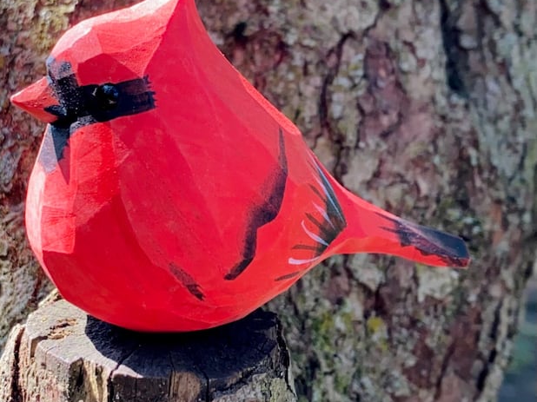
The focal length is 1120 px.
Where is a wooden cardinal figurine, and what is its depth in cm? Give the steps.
Pixel: (182, 181)
Endpoints: (23, 90), (464, 264)
Size in pixels = √((464 − 23)² + (264 − 90)²) = 474 px
Actual size ≈ 10.6 cm
Depth = focal length × actual size ÷ size in pixels = 1120 × 10.6 ÷ 474 = 25.0 cm
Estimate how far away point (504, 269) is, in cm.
36.5
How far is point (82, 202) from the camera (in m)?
0.25
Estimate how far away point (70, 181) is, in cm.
25.0
